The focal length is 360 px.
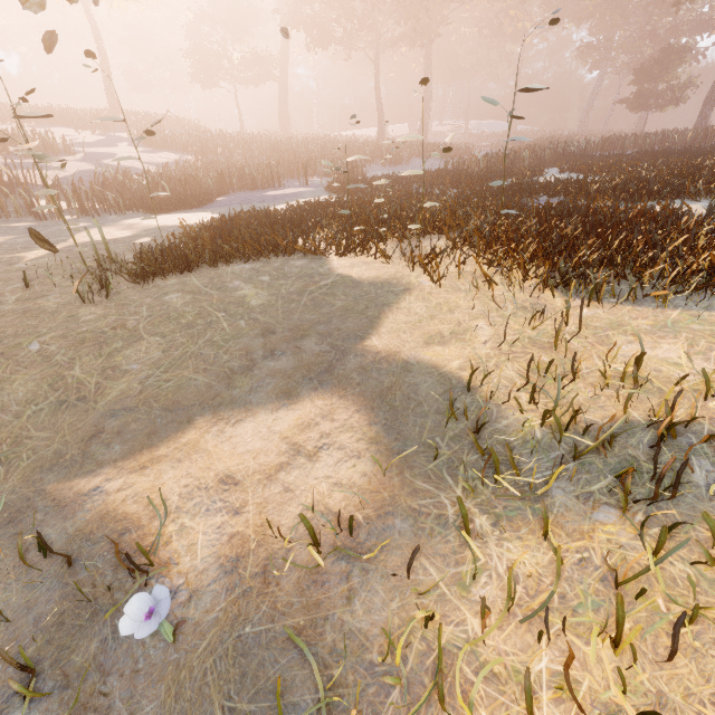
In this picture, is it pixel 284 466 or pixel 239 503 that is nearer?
pixel 239 503

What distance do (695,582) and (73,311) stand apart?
679 centimetres

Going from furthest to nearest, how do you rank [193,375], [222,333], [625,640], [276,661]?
[222,333] → [193,375] → [276,661] → [625,640]

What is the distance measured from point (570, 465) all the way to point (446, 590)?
121cm

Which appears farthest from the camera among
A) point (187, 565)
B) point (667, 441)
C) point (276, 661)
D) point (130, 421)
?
point (130, 421)

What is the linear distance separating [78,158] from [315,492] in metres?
27.0

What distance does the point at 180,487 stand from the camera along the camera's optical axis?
9.03 ft

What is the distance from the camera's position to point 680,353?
316 cm

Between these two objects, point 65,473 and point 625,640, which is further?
point 65,473

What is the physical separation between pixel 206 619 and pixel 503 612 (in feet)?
5.33

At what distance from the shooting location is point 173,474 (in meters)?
2.85

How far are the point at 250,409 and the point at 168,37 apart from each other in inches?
2912

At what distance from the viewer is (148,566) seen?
2.28m

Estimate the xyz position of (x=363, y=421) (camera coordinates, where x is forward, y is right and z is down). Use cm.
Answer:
(311, 5, 56)

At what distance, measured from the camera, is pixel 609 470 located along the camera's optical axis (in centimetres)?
237

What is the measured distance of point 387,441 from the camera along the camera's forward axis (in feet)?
9.51

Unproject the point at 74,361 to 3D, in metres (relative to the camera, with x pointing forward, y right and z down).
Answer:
(4.02, -3.18, 0.04)

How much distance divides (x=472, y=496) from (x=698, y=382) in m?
2.13

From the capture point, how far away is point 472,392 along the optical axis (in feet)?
10.4

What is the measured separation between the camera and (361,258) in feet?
20.1

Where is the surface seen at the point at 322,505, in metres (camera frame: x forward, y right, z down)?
(2.53, -0.25, 1.05)

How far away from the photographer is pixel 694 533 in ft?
6.51

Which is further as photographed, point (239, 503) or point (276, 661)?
point (239, 503)
